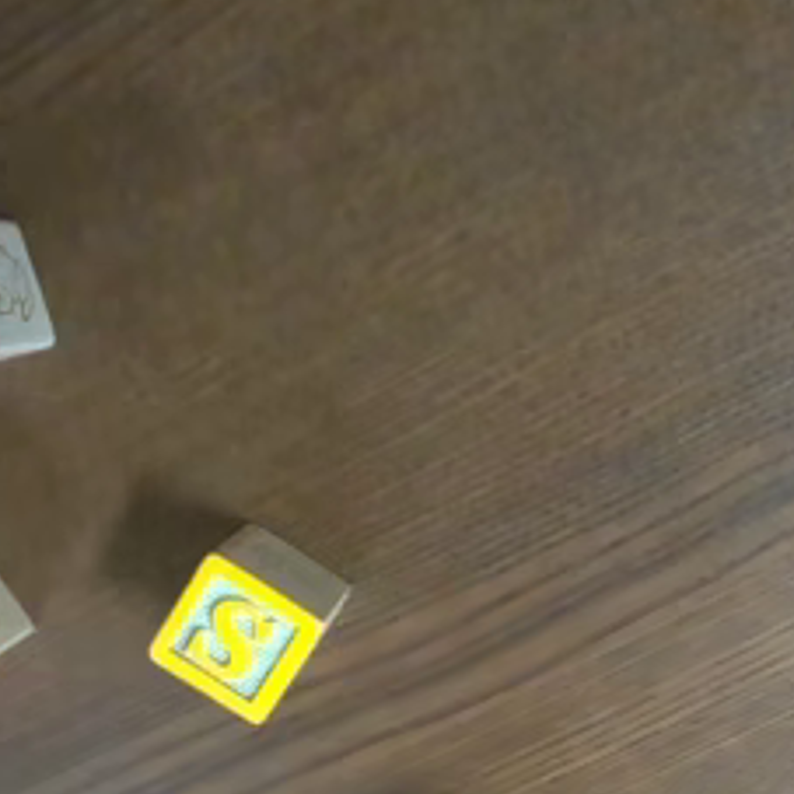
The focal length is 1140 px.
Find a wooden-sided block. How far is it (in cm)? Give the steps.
Position in the image: (260, 603)
Edge pixels: (203, 690), (295, 549)
Span in pixels = √((295 − 203)² + (690 − 549)²) = 168 px
True span ≈ 3.9 cm
Distance from the camera = focal length × true span / span in pixels = 1140 × 3.9 / 168 = 26.5 cm
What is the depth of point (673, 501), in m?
0.28
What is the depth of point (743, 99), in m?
0.26
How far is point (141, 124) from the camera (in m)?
0.26
